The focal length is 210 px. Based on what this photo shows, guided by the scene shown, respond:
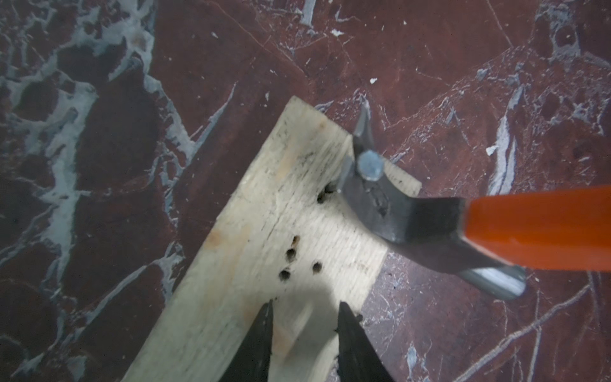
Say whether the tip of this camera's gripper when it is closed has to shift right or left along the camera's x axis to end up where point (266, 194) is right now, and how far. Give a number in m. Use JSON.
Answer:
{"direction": "left", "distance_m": 0.018}

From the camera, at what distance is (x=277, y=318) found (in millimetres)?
98

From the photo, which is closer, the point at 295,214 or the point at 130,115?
the point at 295,214

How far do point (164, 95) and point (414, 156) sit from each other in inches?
6.79

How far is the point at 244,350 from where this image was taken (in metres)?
0.07

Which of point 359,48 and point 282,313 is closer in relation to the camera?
point 282,313

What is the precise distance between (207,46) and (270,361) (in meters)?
0.17

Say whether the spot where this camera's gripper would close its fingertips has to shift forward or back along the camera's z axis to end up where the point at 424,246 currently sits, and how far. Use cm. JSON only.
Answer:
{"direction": "back", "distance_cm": 1.7}

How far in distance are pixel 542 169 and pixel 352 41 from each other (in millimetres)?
170

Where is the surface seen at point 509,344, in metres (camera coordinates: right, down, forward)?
(0.147, 0.104, 0.153)

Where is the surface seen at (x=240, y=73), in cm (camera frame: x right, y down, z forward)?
(-4.3, -7.3, 14.3)

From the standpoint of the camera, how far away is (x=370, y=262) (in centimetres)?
10.6

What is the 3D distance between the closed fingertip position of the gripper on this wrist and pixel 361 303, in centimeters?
2.9

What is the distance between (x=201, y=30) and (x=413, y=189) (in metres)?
0.16

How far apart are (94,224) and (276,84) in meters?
0.14

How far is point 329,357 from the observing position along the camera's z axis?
100 millimetres

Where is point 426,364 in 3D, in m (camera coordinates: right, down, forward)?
(0.083, 0.112, 0.146)

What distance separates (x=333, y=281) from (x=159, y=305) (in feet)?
0.36

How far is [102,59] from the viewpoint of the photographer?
0.440 feet

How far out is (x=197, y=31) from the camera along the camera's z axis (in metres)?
0.14

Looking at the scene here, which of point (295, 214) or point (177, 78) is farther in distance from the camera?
point (177, 78)

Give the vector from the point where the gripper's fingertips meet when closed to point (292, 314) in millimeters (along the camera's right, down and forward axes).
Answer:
(-6, 3, 4)

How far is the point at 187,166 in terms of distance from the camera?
136 millimetres

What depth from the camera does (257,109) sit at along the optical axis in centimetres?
14.3

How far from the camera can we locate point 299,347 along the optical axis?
9.9 centimetres
